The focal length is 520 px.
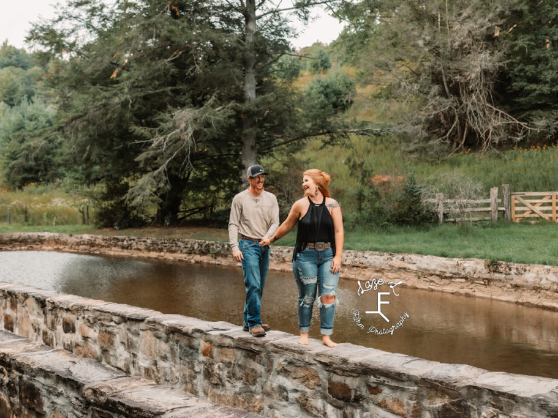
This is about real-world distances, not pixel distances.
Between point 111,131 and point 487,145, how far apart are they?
61.7ft

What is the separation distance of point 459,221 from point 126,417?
16.9m

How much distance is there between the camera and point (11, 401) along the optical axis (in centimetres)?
444

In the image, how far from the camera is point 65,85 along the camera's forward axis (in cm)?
2530

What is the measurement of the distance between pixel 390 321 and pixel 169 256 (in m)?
11.9

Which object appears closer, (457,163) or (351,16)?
(351,16)

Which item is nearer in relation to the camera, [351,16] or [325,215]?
[325,215]

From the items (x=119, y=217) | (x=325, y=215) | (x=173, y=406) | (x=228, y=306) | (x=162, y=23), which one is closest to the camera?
(x=173, y=406)

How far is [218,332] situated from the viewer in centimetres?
519

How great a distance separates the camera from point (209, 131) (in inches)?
709

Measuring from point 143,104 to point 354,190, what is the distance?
9109mm

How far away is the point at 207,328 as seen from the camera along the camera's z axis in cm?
529

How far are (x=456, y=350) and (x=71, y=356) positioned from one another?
5.80 meters

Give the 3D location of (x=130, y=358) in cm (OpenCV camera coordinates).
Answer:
(-164, 166, 584)

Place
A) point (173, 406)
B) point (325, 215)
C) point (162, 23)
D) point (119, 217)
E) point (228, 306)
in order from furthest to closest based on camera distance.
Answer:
1. point (119, 217)
2. point (162, 23)
3. point (228, 306)
4. point (325, 215)
5. point (173, 406)

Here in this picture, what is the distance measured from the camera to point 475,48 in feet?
94.1

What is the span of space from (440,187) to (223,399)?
56.2 ft

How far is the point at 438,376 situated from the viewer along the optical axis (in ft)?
11.9

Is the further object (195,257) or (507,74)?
(507,74)

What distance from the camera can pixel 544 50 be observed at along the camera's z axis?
92.0ft

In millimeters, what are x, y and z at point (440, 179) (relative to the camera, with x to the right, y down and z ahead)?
(6740, -1229, 21758)

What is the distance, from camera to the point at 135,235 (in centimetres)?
2298

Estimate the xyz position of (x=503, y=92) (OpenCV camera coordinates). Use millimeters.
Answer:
(13446, -6960, 31014)
